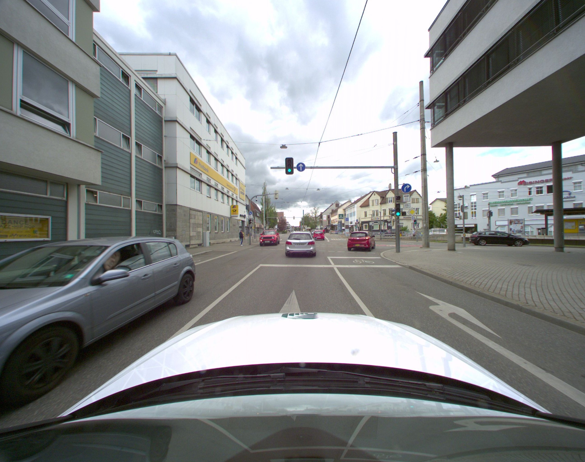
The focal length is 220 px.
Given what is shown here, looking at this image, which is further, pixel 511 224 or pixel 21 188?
pixel 511 224

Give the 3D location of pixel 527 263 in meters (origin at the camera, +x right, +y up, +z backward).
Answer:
(9.84, -1.42, -9.34)

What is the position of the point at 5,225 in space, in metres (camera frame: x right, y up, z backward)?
(-10.22, 0.16, -7.69)

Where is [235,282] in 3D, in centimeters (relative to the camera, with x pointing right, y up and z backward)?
(-181, -154, -651)

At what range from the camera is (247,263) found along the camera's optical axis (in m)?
10.1

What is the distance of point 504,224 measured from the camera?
132 ft

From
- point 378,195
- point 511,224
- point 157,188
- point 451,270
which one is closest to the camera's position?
point 451,270

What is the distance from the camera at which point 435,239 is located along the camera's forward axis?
31.5m

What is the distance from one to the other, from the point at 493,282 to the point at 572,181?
4785 cm

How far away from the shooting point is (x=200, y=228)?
20.9 meters

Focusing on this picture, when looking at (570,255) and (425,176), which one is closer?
(570,255)

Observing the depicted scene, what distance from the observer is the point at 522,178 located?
126 ft

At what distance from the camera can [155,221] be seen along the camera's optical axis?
15.6 meters

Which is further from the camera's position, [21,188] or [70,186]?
[70,186]

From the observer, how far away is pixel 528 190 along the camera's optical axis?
3789 cm

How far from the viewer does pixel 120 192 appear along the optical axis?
41.2 feet

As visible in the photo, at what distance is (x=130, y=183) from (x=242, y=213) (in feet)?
82.7

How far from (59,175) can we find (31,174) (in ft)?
2.52

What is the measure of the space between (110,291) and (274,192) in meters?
22.4

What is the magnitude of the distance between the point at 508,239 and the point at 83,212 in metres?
31.0

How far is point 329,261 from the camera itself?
1094 centimetres

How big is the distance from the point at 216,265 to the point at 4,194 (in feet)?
24.0

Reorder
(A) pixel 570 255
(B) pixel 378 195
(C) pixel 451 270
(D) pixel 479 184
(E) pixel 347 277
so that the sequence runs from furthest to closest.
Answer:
(B) pixel 378 195
(D) pixel 479 184
(A) pixel 570 255
(C) pixel 451 270
(E) pixel 347 277
